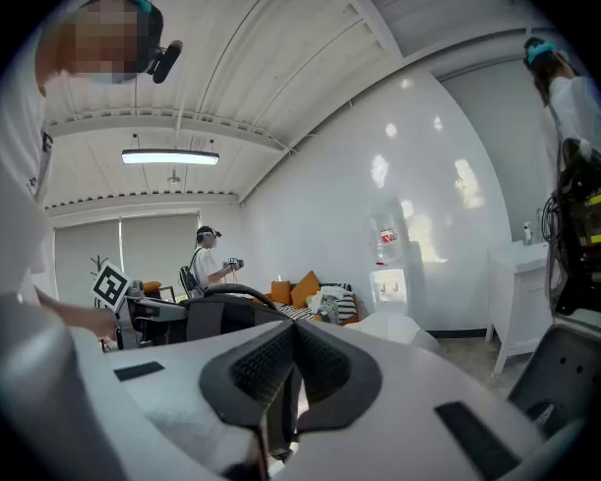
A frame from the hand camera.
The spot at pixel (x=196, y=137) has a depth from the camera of 145cm.
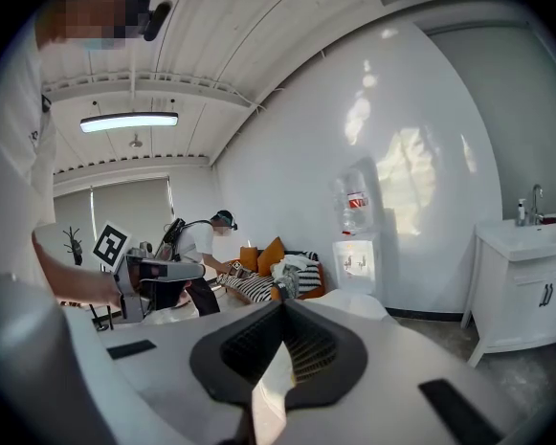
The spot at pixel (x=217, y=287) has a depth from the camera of 264cm.
